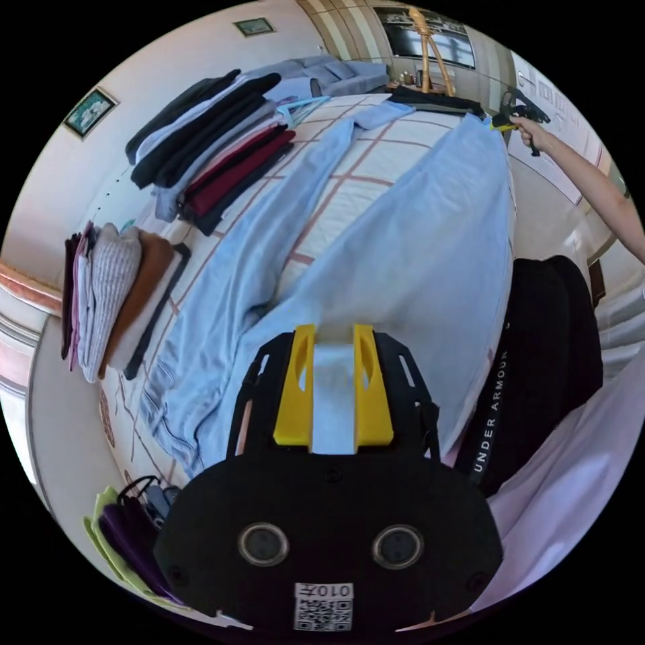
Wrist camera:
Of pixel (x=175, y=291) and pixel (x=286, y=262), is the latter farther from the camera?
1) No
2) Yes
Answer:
1
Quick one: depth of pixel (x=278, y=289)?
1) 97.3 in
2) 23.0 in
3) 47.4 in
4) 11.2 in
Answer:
4
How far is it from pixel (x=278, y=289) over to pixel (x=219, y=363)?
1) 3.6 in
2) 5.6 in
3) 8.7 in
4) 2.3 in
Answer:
2
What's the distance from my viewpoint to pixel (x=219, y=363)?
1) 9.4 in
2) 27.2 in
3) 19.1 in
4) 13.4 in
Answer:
1
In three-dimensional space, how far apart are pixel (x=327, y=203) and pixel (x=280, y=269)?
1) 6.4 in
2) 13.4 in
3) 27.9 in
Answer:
1
